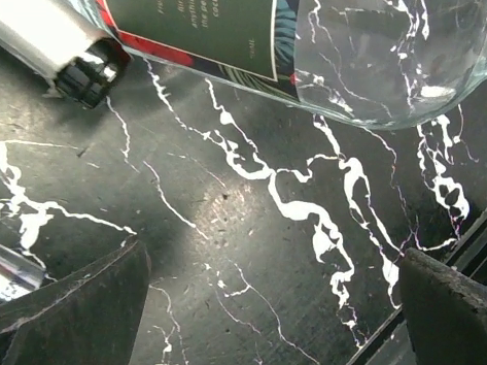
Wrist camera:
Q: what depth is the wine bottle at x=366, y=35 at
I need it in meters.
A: About 0.131 meters
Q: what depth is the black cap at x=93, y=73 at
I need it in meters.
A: About 0.161 meters
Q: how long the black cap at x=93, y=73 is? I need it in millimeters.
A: About 27 millimeters
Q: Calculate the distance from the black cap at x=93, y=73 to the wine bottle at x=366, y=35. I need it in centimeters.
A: About 9.8 centimeters
